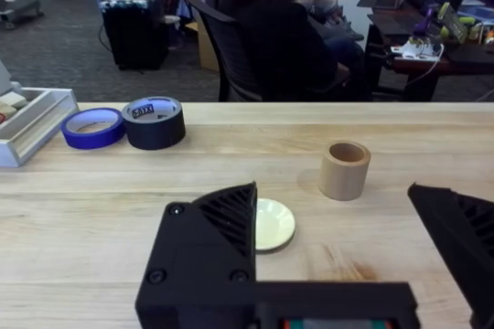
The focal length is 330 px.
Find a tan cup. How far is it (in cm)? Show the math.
Location: (344, 171)
Endpoints: (336, 199), (350, 142)
Span in pixels = sqrt((350 - 336)^2 + (199 - 142)^2) = 59 px
True span ≈ 7.7 cm
Distance from the camera = focal length * true span / span in pixels = 330 * 7.7 / 59 = 43.1 cm
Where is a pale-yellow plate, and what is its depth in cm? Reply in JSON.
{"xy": [271, 224], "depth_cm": 39.1}
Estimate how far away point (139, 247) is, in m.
0.369
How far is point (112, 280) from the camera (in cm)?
33.6
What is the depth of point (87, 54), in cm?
346.9
